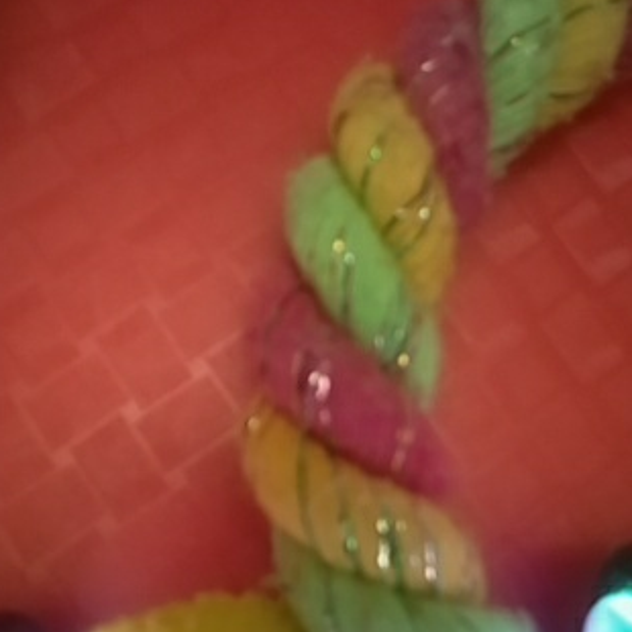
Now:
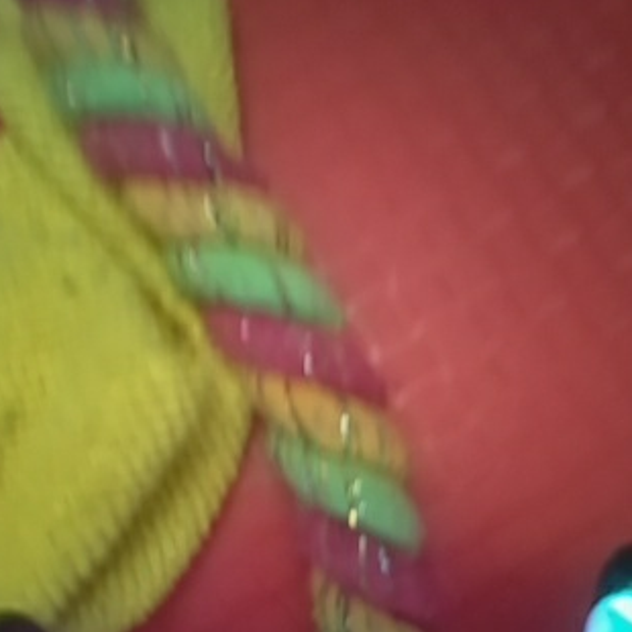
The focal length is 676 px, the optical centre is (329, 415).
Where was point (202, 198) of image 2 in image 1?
moved
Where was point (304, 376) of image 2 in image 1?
moved
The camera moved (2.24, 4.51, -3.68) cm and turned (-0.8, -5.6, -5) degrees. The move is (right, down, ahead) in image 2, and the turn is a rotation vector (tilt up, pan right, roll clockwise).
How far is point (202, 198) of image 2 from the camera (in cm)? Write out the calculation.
Match in image 1: it moved, so can't triangulate
Estimated depth ≈ 9.8 cm
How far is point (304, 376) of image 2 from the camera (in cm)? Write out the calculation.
Match in image 1: it moved, so can't triangulate
Estimated depth ≈ 9.0 cm
